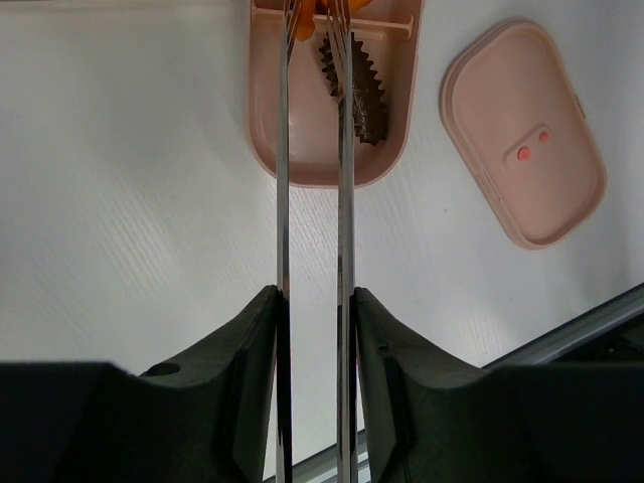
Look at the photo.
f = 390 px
(1) Would you say the pale translucent case seen at (510, 105) is left or right of the gripper?
Solution: Right
(2) what depth is the pale translucent case seen at (510, 105) at
Solution: 11.8 inches
